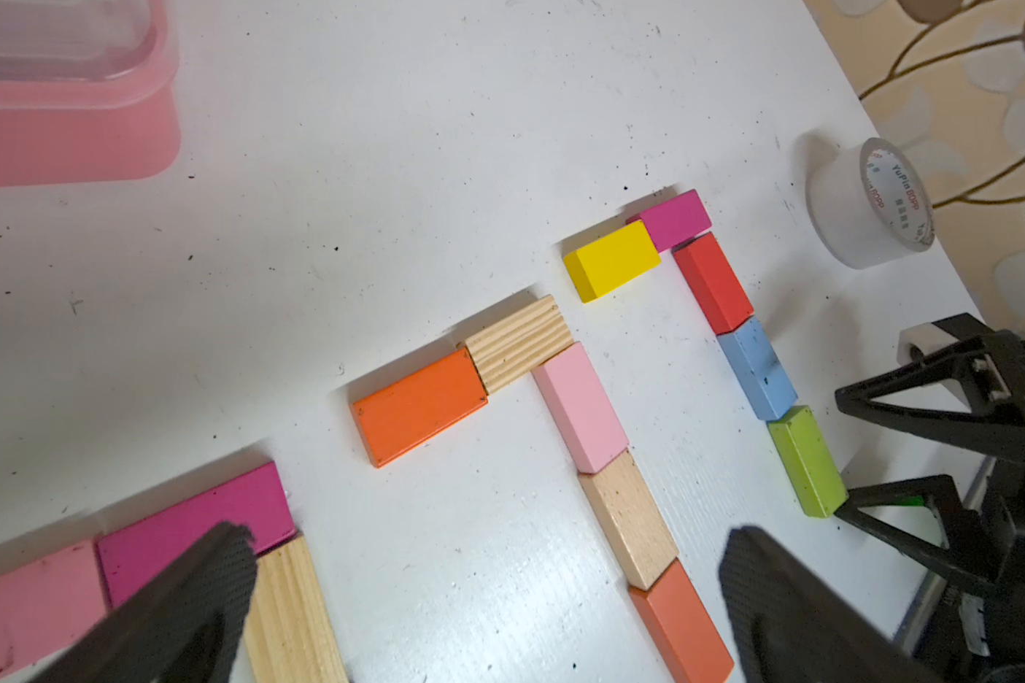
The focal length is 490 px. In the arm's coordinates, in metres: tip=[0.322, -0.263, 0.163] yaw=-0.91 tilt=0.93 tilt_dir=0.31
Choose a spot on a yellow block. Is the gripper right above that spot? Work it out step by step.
Yellow block: pixel (602, 265)
Spot straight below the gripper: (357, 513)
Gap right in the picture ≈ 0.130 m
Gap up in the picture ≈ 0.125 m
Picture right, in the arm's axes = (cos(yaw), sin(yaw)) = (cos(-0.91), sin(-0.91)) = (0.614, -0.790)
Picture up, in the arm's axes = (-sin(yaw), cos(yaw)) = (0.790, 0.614)
Move = gap right × picture right + gap up × picture up = 0.130 × (0.614, -0.790) + 0.125 × (0.790, 0.614) = (0.179, -0.026) m
Goal = tip + move = (0.322, -0.263) + (0.179, -0.026) = (0.501, -0.289) m
Distance to move = √(0.179² + (-0.026)²) = 0.181 m
Lined up (within 0.02 m)? 0.181 ≥ 0.02, so no
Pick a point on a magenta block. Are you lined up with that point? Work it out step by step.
Magenta block: pixel (247, 500)
Spot straight below the gripper: (357, 513)
Gap right in the picture ≈ -0.045 m
Gap up in the picture ≈ 0.006 m
Picture right, in the arm's axes = (cos(yaw), sin(yaw)) = (cos(-0.91), sin(-0.91)) = (0.614, -0.790)
Picture up, in the arm's axes = (-sin(yaw), cos(yaw)) = (0.790, 0.614)
Move = gap right × picture right + gap up × picture up = -0.045 × (0.614, -0.790) + 0.006 × (0.790, 0.614) = (-0.023, 0.039) m
Goal = tip + move = (0.322, -0.263) + (-0.023, 0.039) = (0.299, -0.224) m
Distance to move = √((-0.023)² + 0.039²) = 0.045 m
Lined up (within 0.02 m)? 0.045 ≥ 0.02, so no
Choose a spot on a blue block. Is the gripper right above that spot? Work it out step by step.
Blue block: pixel (748, 348)
Spot straight below the gripper: (357, 513)
Gap right in the picture ≈ 0.248 m
Gap up in the picture ≈ 0.089 m
Picture right, in the arm's axes = (cos(yaw), sin(yaw)) = (cos(-0.91), sin(-0.91)) = (0.614, -0.790)
Picture up, in the arm's axes = (-sin(yaw), cos(yaw)) = (0.790, 0.614)
Move = gap right × picture right + gap up × picture up = 0.248 × (0.614, -0.790) + 0.089 × (0.790, 0.614) = (0.223, -0.141) m
Goal = tip + move = (0.322, -0.263) + (0.223, -0.141) = (0.545, -0.404) m
Distance to move = √(0.223² + (-0.141)²) = 0.264 m
Lined up (within 0.02 m)? 0.264 ≥ 0.02, so no
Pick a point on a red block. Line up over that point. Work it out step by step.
Red block: pixel (719, 293)
Spot straight below the gripper: (357, 513)
Gap right in the picture ≈ 0.226 m
Gap up in the picture ≈ 0.121 m
Picture right, in the arm's axes = (cos(yaw), sin(yaw)) = (cos(-0.91), sin(-0.91)) = (0.614, -0.790)
Picture up, in the arm's axes = (-sin(yaw), cos(yaw)) = (0.790, 0.614)
Move = gap right × picture right + gap up × picture up = 0.226 × (0.614, -0.790) + 0.121 × (0.790, 0.614) = (0.234, -0.104) m
Goal = tip + move = (0.322, -0.263) + (0.234, -0.104) = (0.556, -0.367) m
Distance to move = √(0.234² + (-0.104)²) = 0.256 m
Lined up before moving (within 0.02 m)? 0.256 ≥ 0.02, so no
